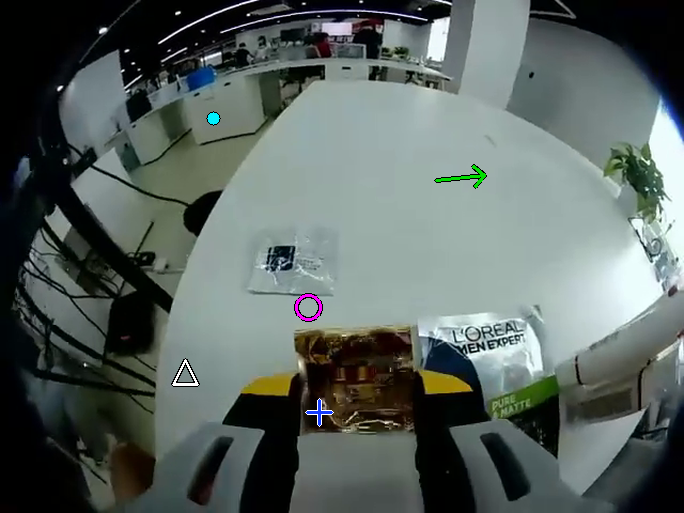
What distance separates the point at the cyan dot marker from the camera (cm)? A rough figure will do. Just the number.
167
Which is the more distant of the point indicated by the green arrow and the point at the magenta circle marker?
point indicated by the green arrow
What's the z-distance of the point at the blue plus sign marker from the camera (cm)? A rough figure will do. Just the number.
11
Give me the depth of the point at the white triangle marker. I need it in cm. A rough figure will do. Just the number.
12
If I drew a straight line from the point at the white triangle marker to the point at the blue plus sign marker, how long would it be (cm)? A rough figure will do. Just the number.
10
